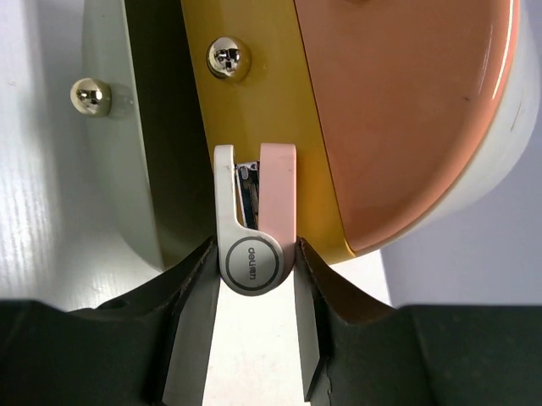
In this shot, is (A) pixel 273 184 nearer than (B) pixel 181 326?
No

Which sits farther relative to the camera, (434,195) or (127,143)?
(127,143)

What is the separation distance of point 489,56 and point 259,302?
0.285 meters

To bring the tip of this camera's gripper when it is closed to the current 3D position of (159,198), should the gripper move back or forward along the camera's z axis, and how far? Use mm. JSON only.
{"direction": "forward", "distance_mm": 25}

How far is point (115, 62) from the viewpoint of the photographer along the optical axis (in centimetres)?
18.6

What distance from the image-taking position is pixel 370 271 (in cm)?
51.2

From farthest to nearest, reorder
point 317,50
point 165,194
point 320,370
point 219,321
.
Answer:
point 219,321 > point 165,194 > point 317,50 > point 320,370

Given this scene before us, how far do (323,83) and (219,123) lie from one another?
67 mm

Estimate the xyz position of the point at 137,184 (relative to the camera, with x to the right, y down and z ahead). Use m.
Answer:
(-0.071, -0.012, 0.176)

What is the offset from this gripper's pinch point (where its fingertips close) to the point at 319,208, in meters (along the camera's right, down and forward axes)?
(0.029, -0.016, 0.005)

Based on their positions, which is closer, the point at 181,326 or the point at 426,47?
the point at 181,326

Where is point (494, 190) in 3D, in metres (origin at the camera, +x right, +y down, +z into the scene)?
(0.310, -0.024, 0.457)

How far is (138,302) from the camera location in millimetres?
76

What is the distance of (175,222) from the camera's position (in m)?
0.178

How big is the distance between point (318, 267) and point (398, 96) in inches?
2.88

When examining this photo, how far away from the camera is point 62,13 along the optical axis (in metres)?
0.248

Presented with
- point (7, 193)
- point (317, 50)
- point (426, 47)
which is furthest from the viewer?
point (7, 193)

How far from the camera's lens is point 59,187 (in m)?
0.226

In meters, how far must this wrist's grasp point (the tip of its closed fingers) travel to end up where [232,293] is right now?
0.181

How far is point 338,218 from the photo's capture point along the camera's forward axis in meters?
0.149

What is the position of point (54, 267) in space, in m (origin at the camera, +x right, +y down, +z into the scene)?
(-0.142, 0.039, 0.216)

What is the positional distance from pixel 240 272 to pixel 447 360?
106 millimetres

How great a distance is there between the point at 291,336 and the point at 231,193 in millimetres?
272

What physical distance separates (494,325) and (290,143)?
13.4cm

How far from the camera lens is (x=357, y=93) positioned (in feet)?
0.444

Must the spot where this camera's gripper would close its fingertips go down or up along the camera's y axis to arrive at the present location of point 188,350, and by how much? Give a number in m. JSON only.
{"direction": "down", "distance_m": 0.021}

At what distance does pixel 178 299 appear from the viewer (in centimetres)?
8.0
